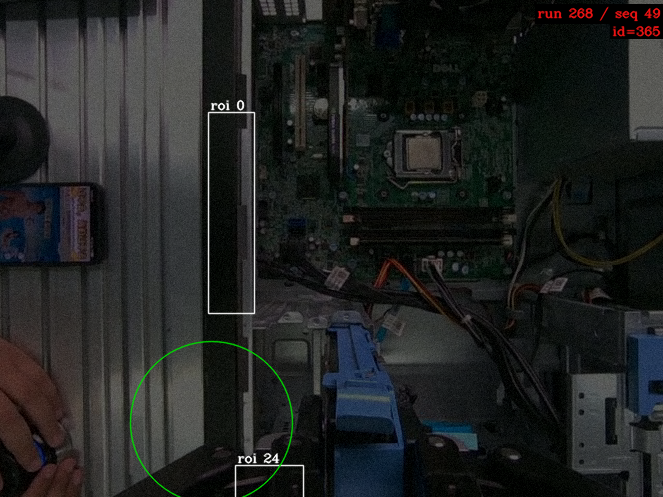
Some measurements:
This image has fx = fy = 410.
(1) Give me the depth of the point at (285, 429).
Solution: The point at (285, 429) is at a depth of 370 mm.
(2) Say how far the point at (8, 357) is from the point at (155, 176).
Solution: Straight-line distance, the point at (8, 357) to the point at (155, 176): 215 mm.
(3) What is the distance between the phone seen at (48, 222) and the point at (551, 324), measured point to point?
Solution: The straight-line distance between the phone seen at (48, 222) and the point at (551, 324) is 461 mm.
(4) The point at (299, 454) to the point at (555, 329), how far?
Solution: A string stretched from the point at (299, 454) to the point at (555, 329) would measure 289 mm.
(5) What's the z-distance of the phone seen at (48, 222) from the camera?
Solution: From the lens, the phone seen at (48, 222) is about 388 mm away.
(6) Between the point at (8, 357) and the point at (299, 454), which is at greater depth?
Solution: Between the point at (299, 454) and the point at (8, 357), the one that lies farther from the camera is the point at (8, 357).
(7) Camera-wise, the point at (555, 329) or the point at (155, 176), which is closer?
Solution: The nearer to the camera, of the point at (555, 329) and the point at (155, 176), is the point at (555, 329).
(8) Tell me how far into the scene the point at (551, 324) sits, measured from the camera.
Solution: Relative to the camera, the point at (551, 324) sits at a depth of 328 mm.
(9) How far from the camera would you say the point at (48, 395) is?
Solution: The point at (48, 395) lies at roughly 383 mm from the camera.
